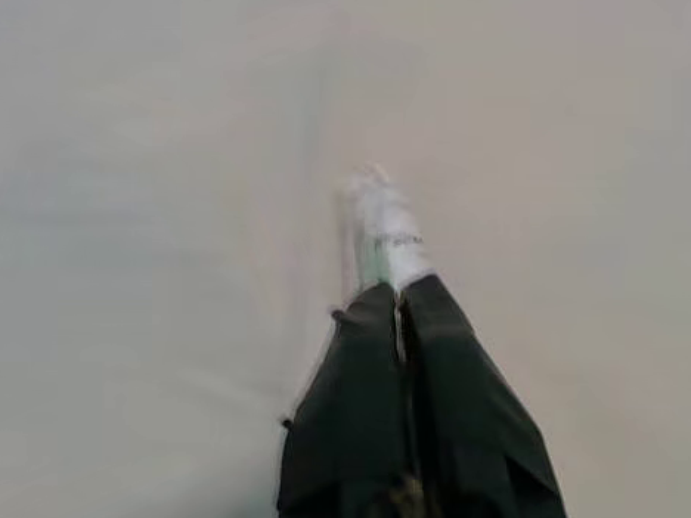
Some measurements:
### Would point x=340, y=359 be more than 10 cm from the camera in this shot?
No

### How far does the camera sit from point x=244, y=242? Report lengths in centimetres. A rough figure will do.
Roughly 21 cm from the viewpoint.

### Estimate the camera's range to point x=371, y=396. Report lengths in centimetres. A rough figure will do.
7 cm.

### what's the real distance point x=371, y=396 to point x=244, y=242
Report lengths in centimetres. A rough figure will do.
I get 15 cm.

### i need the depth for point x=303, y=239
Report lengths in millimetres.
209 mm or so.

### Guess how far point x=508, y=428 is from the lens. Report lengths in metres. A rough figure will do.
About 0.07 m.

